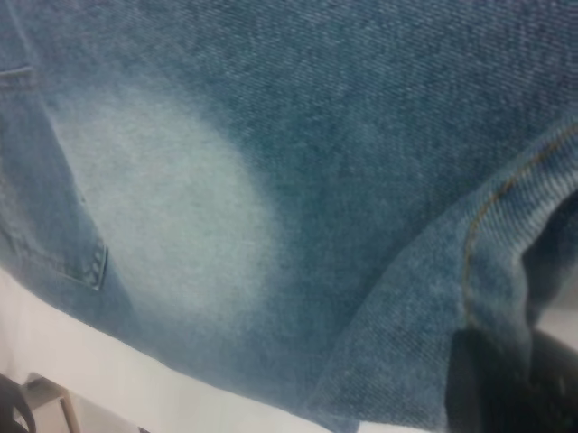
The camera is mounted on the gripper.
Operator: Report the depth value at point 87,382.
1: 10.7 in
2: 15.3 in
3: 21.7 in
Robot: 2: 15.3 in
Operator: What is the depth value of point 509,54?
1: 24.9 in
2: 5.2 in
3: 11.4 in
4: 2.4 in
Robot: 2: 5.2 in
Operator: Compute the norm of the vector from point 87,382 to point 509,54.
1: 6.5 in
2: 9.5 in
3: 13.9 in
Robot: 3: 13.9 in
Operator: how far is it point 286,140 to point 79,128
1: 4.4 in
2: 8.6 in
Robot: 1: 4.4 in
Operator: What's the depth of point 427,163 in this frame?
1: 2.9 in
2: 6.1 in
Robot: 2: 6.1 in
Operator: Work out how far point 427,163 is from point 87,43.
1: 8.2 in
2: 5.7 in
Robot: 2: 5.7 in
